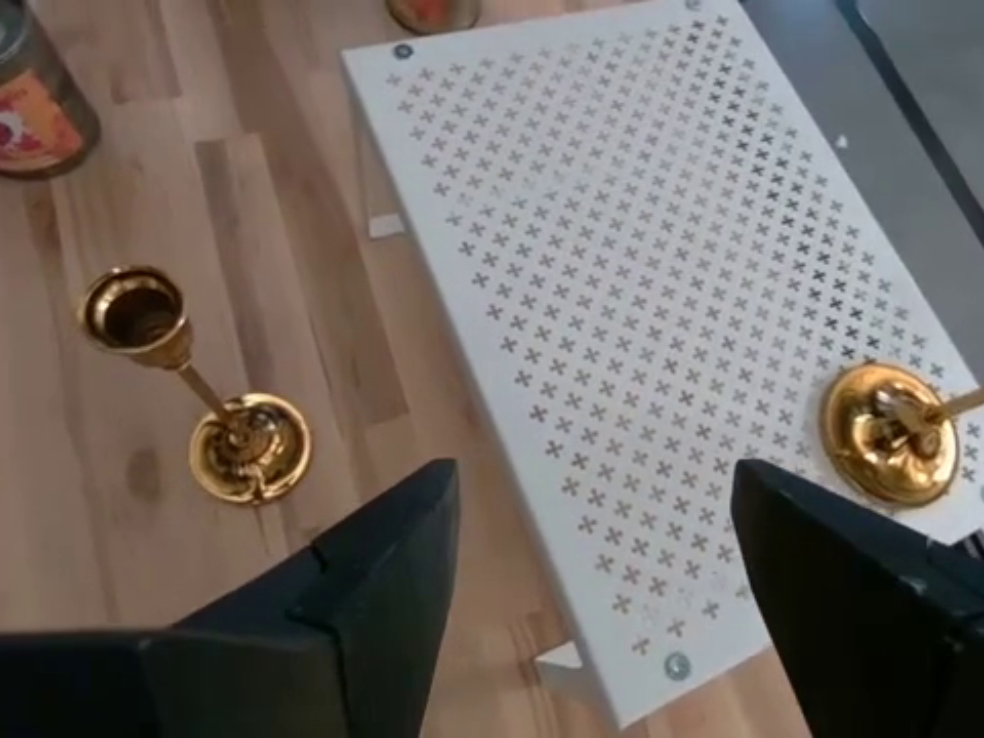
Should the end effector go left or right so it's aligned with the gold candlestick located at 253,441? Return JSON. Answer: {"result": "left"}
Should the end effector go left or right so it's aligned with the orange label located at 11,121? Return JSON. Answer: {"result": "left"}
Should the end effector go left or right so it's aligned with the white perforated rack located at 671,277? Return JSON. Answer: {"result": "right"}
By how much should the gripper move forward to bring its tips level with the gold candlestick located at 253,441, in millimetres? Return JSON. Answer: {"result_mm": 240}
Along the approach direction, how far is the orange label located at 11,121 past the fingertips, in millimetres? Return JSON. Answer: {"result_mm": 309}
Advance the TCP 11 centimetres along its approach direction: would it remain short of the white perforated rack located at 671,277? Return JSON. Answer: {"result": true}
